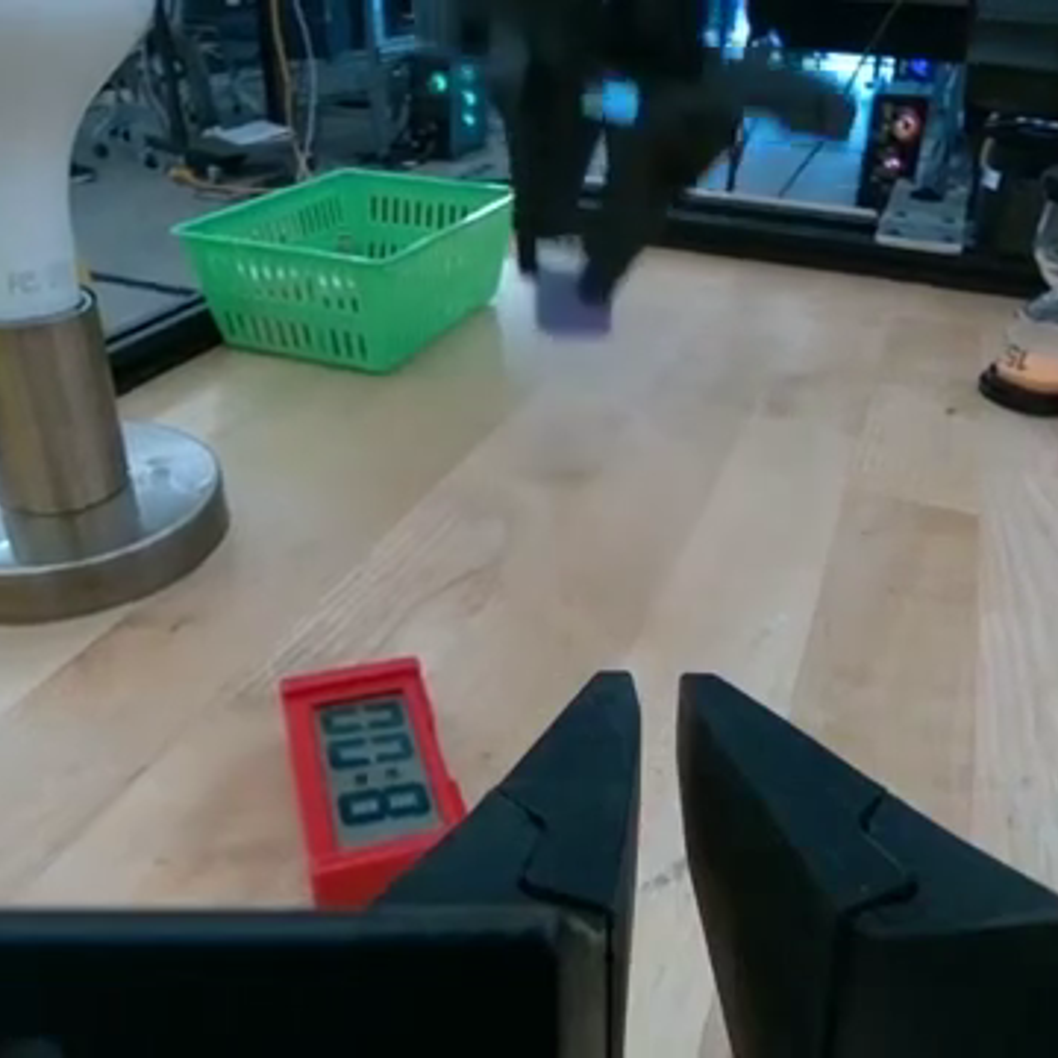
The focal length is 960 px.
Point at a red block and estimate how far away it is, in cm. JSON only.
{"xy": [365, 777], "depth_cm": 21.3}
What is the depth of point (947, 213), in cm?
61.9
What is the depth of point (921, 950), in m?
0.050
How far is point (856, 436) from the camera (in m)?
0.397
